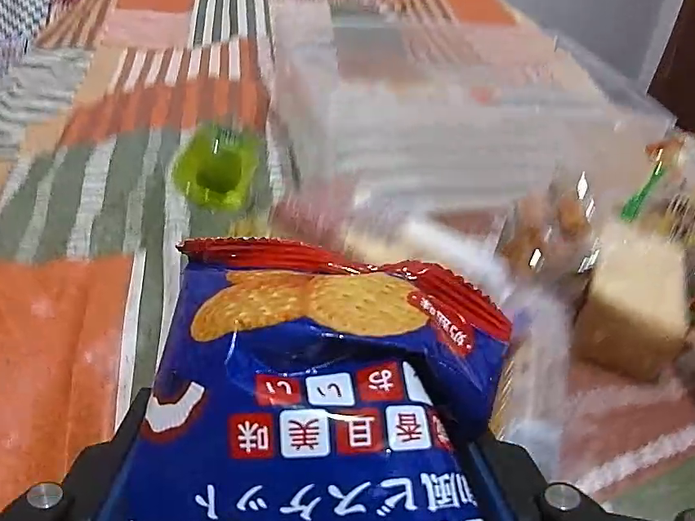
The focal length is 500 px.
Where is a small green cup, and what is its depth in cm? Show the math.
Pixel: (218, 167)
Edge pixels: (207, 210), (227, 127)
Apparent size = sqrt((227 - 207)^2 + (210 - 127)^2) = 85 px
True size: about 5.1 cm
Depth = focal length * true size / apparent size = 500 * 5.1 / 85 = 30.0 cm
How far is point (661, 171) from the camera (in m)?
0.258
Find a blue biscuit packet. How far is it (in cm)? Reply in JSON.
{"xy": [314, 443], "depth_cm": 7.6}
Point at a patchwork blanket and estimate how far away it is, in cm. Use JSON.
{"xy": [4, 362], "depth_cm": 21.1}
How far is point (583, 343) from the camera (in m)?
0.208
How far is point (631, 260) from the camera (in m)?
0.214
